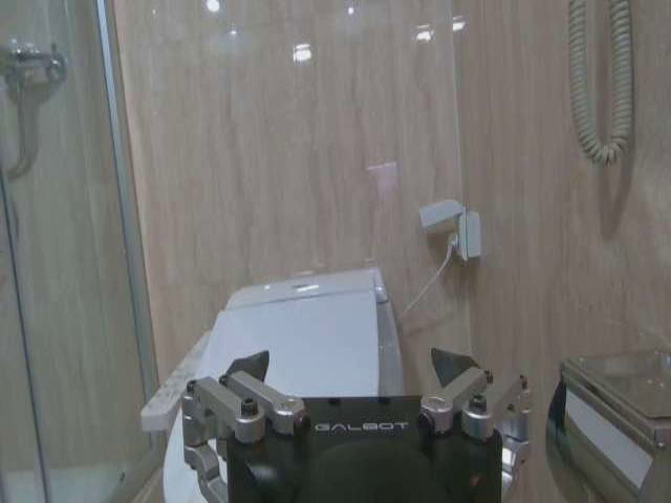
Depth to pixel (66,192), please. No need to be exact. Reply in plain English. Answer: Pixel (66,192) has a depth from the camera of 95cm.
Camera-to-pixel (586,256) range? No need to be exact. Reply in plain English. Answer: The depth of pixel (586,256) is 48cm.
Pixel (535,106) — depth? No need to be exact. Reply in plain English. Answer: The distance between the lens and pixel (535,106) is 59cm.
Between pixel (631,417) and pixel (419,182), which is at greater depth? Reply in plain English. Answer: Out of pixel (631,417) and pixel (419,182), the one further from the camera is pixel (419,182).
Let me know the depth of pixel (167,96). No need to be exact. Reply in plain English. Answer: Relative to the camera, pixel (167,96) sits at a depth of 112cm.
